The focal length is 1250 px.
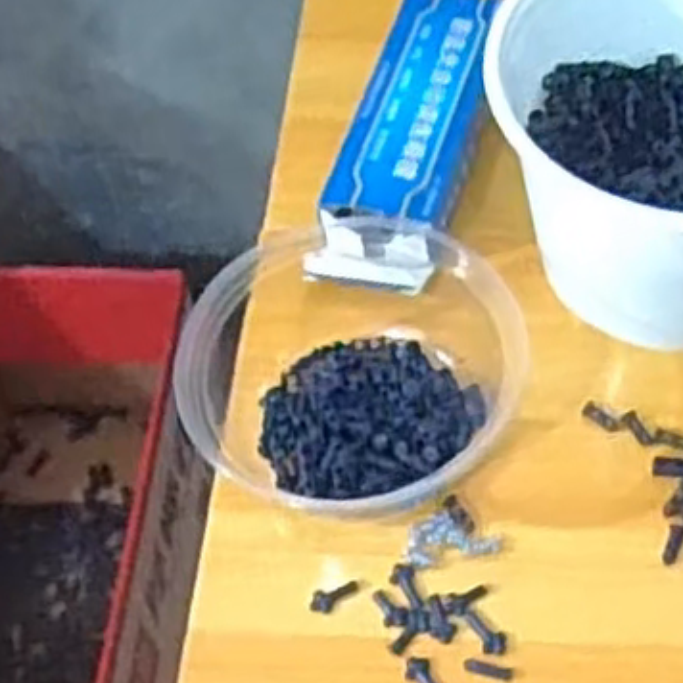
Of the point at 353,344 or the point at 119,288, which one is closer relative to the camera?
the point at 353,344

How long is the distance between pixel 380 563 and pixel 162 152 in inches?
22.55

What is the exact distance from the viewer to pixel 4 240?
1118 millimetres

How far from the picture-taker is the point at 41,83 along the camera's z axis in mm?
961

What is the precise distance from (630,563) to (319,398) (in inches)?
5.83

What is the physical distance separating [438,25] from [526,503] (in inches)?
9.96

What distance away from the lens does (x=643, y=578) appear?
484 millimetres

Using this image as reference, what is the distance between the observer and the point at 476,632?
0.484 meters

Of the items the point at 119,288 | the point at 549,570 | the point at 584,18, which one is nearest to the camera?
the point at 549,570

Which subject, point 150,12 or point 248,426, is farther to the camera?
point 150,12

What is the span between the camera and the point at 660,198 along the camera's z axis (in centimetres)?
52.0

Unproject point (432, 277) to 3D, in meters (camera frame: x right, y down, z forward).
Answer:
(0.041, -0.029, 0.564)

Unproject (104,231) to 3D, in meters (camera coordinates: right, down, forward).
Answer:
(-0.202, -0.094, 1.093)

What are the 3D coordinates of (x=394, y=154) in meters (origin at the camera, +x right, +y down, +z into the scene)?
(0.025, -0.086, 0.583)

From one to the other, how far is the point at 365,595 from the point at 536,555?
7.0 centimetres

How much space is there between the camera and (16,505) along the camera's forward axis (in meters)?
1.090

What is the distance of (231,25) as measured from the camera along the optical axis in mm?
901

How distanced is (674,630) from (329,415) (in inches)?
6.56

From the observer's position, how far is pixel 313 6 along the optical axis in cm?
69.1

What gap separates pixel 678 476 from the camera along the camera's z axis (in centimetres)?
50.5

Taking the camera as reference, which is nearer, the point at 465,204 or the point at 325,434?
the point at 325,434

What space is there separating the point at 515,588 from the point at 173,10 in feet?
1.823

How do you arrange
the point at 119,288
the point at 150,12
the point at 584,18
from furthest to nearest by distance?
1. the point at 119,288
2. the point at 150,12
3. the point at 584,18
